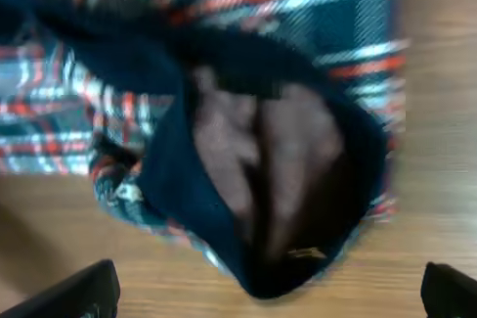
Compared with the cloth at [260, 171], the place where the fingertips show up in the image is lower.
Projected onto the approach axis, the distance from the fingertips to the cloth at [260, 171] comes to 8.4 cm.
